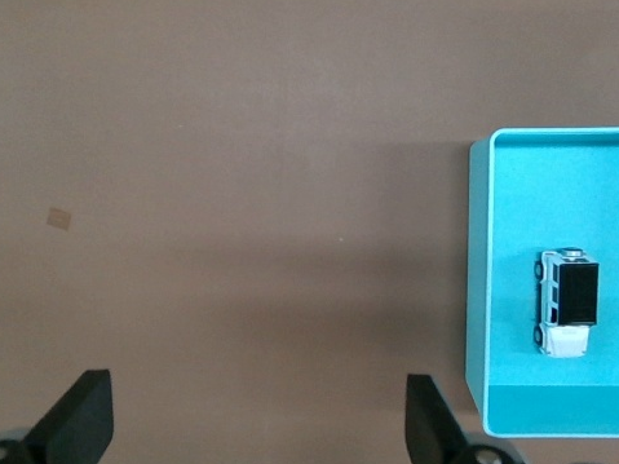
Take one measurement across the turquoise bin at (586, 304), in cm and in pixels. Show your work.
Real size ~ 33.0 cm
Endpoints: (586, 129), (586, 436)
Apparent size = 436 - 129 = 307 px
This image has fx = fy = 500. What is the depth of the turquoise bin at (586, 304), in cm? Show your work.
Depth = focal length * real size / apparent size = 500 * 33.0 / 307 = 53.7 cm
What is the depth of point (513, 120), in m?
0.583
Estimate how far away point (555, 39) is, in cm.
57.2
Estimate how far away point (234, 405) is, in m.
0.634
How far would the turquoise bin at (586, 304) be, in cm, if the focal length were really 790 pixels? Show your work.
Depth = focal length * real size / apparent size = 790 * 33.0 / 307 = 84.9 cm
